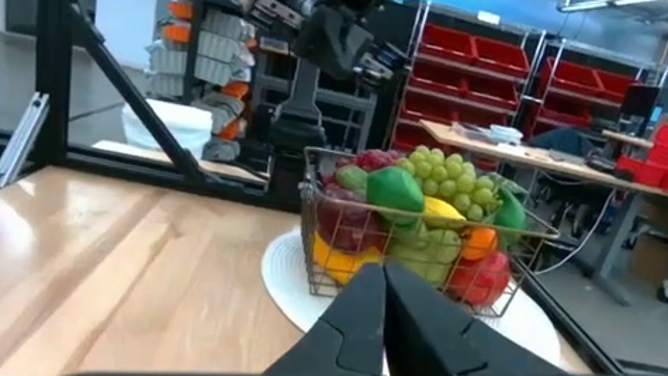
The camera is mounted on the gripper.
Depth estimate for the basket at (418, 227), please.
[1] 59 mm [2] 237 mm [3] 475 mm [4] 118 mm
[3] 475 mm
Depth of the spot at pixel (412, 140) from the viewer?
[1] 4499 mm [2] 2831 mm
[1] 4499 mm
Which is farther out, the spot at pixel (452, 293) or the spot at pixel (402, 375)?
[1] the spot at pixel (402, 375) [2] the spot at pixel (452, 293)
[2] the spot at pixel (452, 293)
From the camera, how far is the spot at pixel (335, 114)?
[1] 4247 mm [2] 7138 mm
[1] 4247 mm
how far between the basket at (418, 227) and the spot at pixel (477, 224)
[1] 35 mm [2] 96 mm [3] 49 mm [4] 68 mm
[4] 68 mm
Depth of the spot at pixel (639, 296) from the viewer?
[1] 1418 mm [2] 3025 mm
[2] 3025 mm
